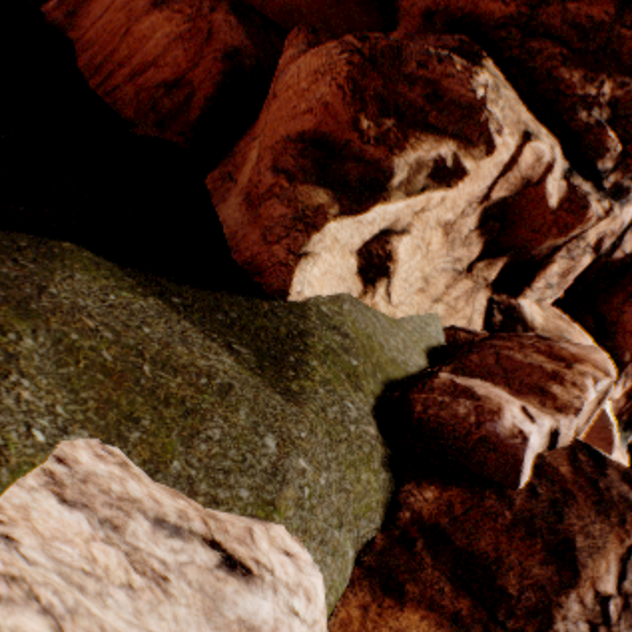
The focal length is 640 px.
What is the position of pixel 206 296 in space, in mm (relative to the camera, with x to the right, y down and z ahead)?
(-964, -134, 5805)

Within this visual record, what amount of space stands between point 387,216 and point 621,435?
16360 millimetres

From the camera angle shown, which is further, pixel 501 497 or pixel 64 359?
pixel 501 497

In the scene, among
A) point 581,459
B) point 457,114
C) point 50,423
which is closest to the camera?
point 50,423

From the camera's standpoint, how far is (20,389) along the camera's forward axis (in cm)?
362

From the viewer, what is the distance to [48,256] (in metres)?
5.25

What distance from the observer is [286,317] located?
589 centimetres

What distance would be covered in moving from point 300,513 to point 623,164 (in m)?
7.70

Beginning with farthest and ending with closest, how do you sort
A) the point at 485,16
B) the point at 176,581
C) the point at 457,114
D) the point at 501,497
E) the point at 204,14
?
the point at 204,14, the point at 485,16, the point at 457,114, the point at 501,497, the point at 176,581

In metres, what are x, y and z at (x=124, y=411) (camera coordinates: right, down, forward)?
(-1.19, 0.62, 3.98)

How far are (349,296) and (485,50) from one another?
393 centimetres

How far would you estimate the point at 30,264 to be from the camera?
4939mm

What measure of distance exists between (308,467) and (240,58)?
826 cm

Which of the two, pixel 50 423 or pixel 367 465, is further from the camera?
pixel 367 465

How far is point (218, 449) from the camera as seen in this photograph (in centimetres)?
414

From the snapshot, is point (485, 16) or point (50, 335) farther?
point (485, 16)

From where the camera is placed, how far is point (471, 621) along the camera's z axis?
442 centimetres

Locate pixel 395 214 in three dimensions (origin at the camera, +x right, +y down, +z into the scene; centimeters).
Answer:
(86, -103, 708)

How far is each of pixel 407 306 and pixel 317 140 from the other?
7.28 ft

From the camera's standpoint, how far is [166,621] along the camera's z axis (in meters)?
2.98

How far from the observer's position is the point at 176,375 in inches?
173

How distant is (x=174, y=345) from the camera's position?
15.5 feet

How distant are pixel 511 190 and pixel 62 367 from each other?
646 cm
